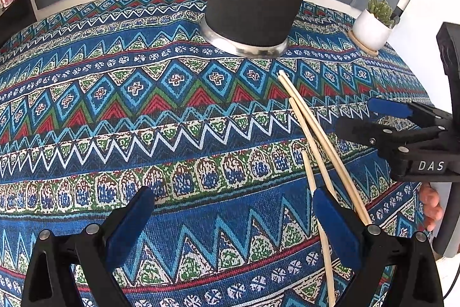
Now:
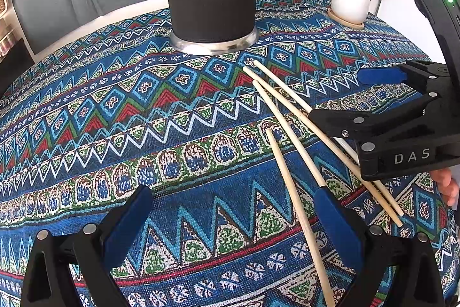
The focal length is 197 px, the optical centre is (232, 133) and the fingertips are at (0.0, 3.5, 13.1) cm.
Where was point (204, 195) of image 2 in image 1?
[241, 207]
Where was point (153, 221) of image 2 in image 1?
[190, 230]
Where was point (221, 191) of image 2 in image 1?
[255, 205]
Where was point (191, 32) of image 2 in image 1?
[227, 27]
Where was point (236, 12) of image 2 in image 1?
[277, 18]
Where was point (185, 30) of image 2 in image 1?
[222, 23]
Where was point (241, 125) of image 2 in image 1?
[274, 143]
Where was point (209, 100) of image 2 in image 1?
[245, 110]
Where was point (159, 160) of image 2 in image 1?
[197, 168]
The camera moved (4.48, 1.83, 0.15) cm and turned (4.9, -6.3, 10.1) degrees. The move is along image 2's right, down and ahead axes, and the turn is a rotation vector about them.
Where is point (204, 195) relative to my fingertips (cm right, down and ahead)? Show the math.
In image 1: (241, 207)
Lens distortion: small
With the camera's turn undone = (241, 207) rotated by (-4.9, 6.3, -10.1) degrees = (279, 223)
Parallax in x = 279 - 204 = 75 px
Pixels from centre = 279 - 232 = 47 px
Depth = (focal length × move right - pixels from centre × move ahead) / parallax = (197 × 4.48 - 47 × 0.15) / 75 = (882.56 - 7.05) / 75 = 875.51 / 75 = 11.7 cm
Right of the camera = (x - centre x) × depth / focal length = (204 - 232) × 11.7 / 197 = -1.7 cm
Down from the camera = (y - centre y) × depth / focal length = (195 - 133) × 11.7 / 197 = 3.7 cm
From the fingertips = (right, down, depth) - fingertips = (-1.7, 3.7, 11.7) - (0.0, 3.5, 13.1) = (-1.7, 0.2, -1.4) cm
Between the fingers? yes
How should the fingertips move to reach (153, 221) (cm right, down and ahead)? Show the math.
In image 1: (190, 230)
Lens distortion: too large to triangulate
Depth by eye ≈ 10.3 cm
Right of the camera ≈ -4.7 cm
Down from the camera ≈ 5.3 cm
From the fingertips = (right, down, depth) - fingertips = (-4.7, 5.3, 10.3) - (0.0, 3.5, 13.1) = (-4.7, 1.8, -2.8) cm
Between the fingers? maybe
